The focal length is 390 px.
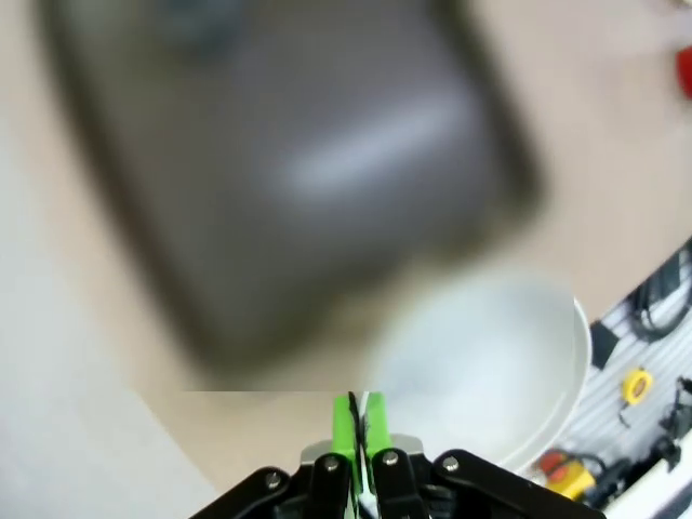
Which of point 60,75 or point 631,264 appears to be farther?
point 631,264

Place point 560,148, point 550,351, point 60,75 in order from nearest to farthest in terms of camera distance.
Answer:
point 550,351, point 60,75, point 560,148

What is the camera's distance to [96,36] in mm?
211

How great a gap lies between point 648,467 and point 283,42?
95.5cm

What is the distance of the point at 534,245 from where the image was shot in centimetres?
29.5

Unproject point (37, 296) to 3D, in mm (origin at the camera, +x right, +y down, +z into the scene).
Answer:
(-245, 25, 242)

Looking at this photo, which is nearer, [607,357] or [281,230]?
[281,230]

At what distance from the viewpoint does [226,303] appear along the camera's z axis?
26.5 centimetres

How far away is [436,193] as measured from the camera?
10.75 inches

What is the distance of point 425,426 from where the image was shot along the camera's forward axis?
16.0 centimetres

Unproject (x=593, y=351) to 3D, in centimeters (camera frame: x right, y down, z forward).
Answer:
(36.2, 12.6, 48.6)

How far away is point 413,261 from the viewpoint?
27.9 cm

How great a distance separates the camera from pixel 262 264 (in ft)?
0.86

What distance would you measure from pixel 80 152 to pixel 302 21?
0.599 ft

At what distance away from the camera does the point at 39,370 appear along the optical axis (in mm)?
251

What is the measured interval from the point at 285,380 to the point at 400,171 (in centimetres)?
17.3

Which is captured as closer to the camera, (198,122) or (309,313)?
(198,122)

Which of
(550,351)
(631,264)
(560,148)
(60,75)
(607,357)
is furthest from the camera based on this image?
(607,357)

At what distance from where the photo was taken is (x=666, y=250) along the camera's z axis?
0.32 meters

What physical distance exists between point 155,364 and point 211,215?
12.1 cm

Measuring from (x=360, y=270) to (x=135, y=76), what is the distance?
0.701 ft

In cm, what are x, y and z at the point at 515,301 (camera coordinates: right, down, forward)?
(7.3, 1.5, 15.7)

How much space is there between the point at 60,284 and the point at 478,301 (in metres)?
0.29
